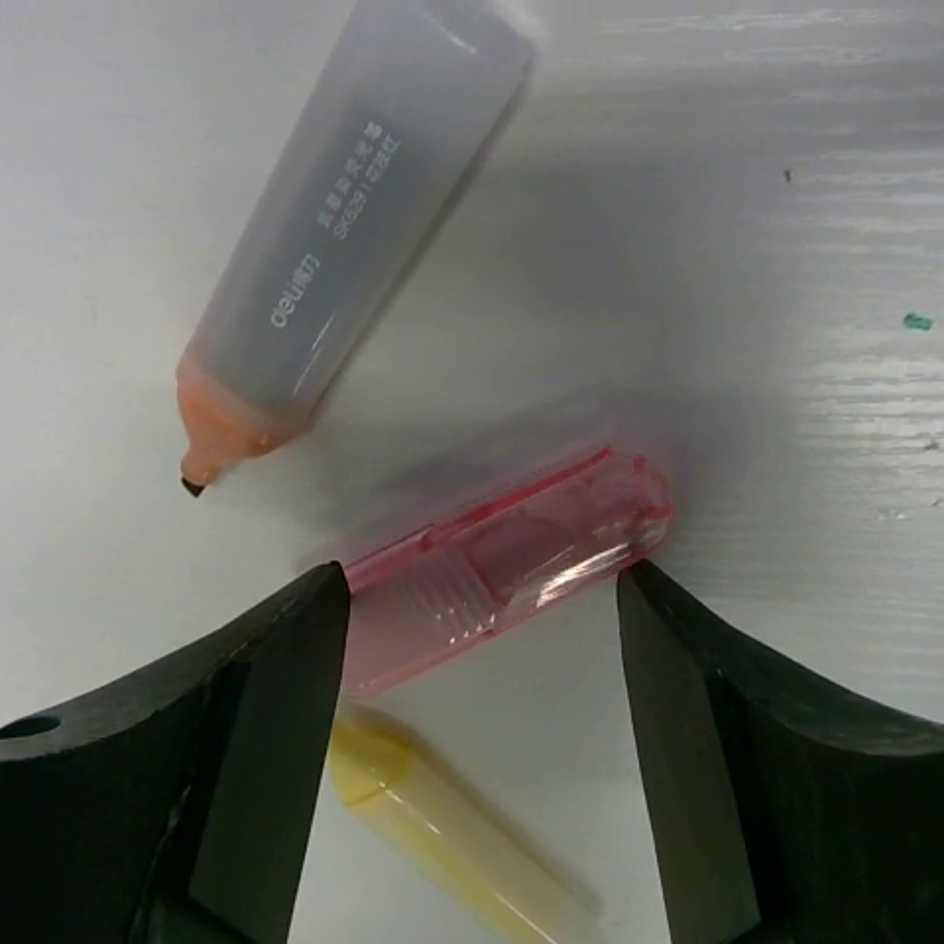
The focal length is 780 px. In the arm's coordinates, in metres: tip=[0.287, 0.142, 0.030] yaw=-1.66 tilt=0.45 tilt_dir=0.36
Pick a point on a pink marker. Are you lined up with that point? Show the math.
Pink marker: at (506, 567)
Spot straight below the gripper: (484, 571)
Gap right in the picture ≈ 0.004 m
Gap up in the picture ≈ 0.001 m
Picture right, in the arm's axes = (cos(yaw), sin(yaw)) = (cos(-1.66), sin(-1.66)) = (-0.089, -0.996)
Picture up, in the arm's axes = (-sin(yaw), cos(yaw)) = (0.996, -0.089)
Move = gap right × picture right + gap up × picture up = 0.004 × (-0.089, -0.996) + 0.001 × (0.996, -0.089) = (0.001, -0.004) m
Goal = tip + move = (0.287, 0.142) + (0.001, -0.004) = (0.288, 0.138) m
Distance to move = √(0.001² + (-0.004)²) = 0.004 m
Lined up (within 0.02 m)? 0.004 < 0.02, so yes
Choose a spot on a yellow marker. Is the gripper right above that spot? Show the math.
Yellow marker: at (449, 828)
Spot straight below the gripper: (484, 571)
Gap right in the picture ≈ -0.011 m
Gap up in the picture ≈ -0.077 m
Picture right, in the arm's axes = (cos(yaw), sin(yaw)) = (cos(-1.66), sin(-1.66)) = (-0.089, -0.996)
Picture up, in the arm's axes = (-sin(yaw), cos(yaw)) = (0.996, -0.089)
Move = gap right × picture right + gap up × picture up = -0.011 × (-0.089, -0.996) + (-0.077) × (0.996, -0.089) = (-0.076, 0.018) m
Goal = tip + move = (0.287, 0.142) + (-0.076, 0.018) = (0.211, 0.160) m
Distance to move = √((-0.076)² + 0.018²) = 0.078 m
Lined up (within 0.02 m)? 0.078 ≥ 0.02, so no
